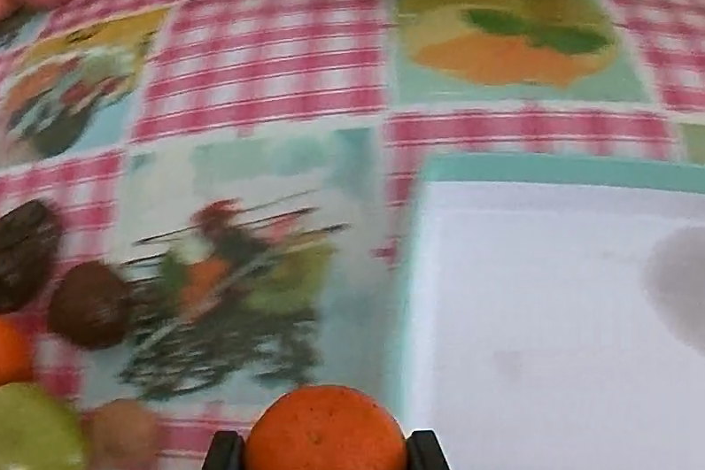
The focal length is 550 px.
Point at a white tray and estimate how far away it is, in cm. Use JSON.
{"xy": [677, 180], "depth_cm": 16.0}
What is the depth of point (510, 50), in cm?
21.8
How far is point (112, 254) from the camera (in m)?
0.227
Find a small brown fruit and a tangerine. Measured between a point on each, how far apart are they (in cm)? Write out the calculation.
Small brown fruit: pixel (125, 432), depth: about 17.4 cm
Tangerine: pixel (327, 463), depth: about 10.2 cm
Difference across the image: about 6.9 cm
Depth difference = 17.4 - 10.2 = 7.2 cm
Total distance = sqrt(difference across the image^2 + depth difference^2) = sqrt(6.9^2 + 7.2^2) = 10.0 cm
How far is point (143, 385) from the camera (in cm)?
20.1
